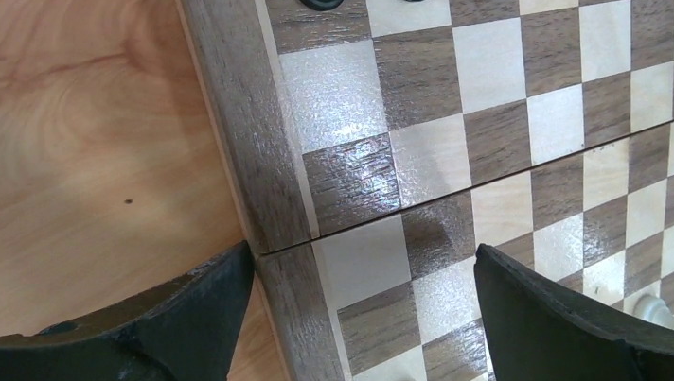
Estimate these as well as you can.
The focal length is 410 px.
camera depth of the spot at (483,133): 16.3cm
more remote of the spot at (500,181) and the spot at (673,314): the spot at (673,314)
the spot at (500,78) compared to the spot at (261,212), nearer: the spot at (261,212)
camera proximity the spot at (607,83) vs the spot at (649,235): the spot at (607,83)
